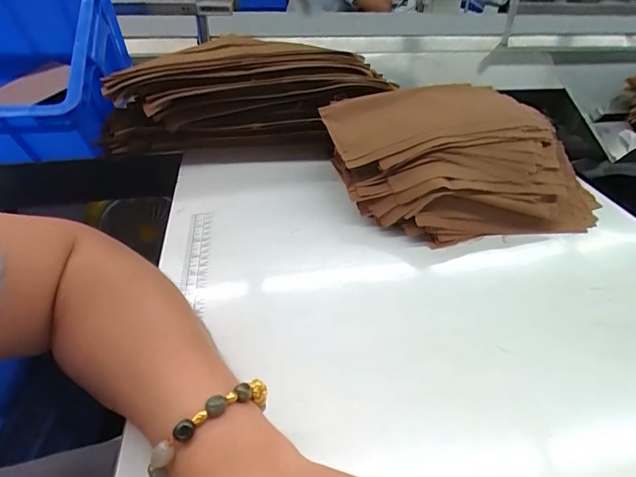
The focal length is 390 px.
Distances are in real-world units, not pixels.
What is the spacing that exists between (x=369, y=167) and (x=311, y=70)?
18.0cm

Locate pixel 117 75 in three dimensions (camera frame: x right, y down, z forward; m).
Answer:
(-0.247, -0.201, 0.481)

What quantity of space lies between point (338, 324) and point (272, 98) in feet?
0.993

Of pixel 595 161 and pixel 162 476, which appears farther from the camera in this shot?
pixel 595 161

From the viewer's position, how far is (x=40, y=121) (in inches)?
18.92

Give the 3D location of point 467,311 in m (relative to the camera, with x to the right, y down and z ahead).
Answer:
(0.170, 0.083, 0.445)

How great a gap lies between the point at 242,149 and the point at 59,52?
41.0cm

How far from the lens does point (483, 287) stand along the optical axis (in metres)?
0.428

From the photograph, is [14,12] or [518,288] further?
[14,12]

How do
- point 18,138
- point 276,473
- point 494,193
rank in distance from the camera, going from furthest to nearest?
1. point 18,138
2. point 494,193
3. point 276,473

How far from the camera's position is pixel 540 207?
0.427m

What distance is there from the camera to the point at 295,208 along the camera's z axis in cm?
45.9

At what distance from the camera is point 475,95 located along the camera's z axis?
48.4cm

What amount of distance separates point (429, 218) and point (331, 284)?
0.468 feet

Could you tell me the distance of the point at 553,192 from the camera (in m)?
0.430

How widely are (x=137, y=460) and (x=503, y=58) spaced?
3.642 ft

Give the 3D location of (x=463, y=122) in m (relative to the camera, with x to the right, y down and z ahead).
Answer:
(0.161, -0.128, 0.432)

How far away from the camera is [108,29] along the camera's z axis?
61.8 cm

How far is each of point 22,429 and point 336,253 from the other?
0.575m

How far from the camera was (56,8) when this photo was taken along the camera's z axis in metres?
0.625

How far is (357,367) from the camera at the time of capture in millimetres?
510

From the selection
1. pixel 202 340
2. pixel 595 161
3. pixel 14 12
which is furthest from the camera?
pixel 595 161

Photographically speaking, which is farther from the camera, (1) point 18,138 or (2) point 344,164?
(1) point 18,138
